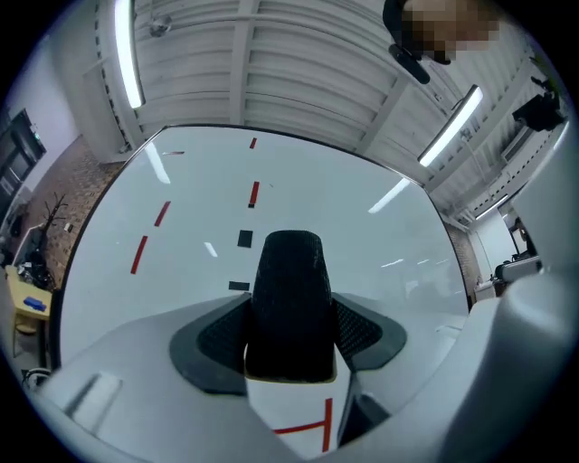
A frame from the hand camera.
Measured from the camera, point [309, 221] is 244 millimeters away.
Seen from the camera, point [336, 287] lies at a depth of 194 millimeters.
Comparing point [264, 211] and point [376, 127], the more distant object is point [376, 127].
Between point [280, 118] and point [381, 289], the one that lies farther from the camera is point [280, 118].
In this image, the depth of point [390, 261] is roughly 243 millimeters.
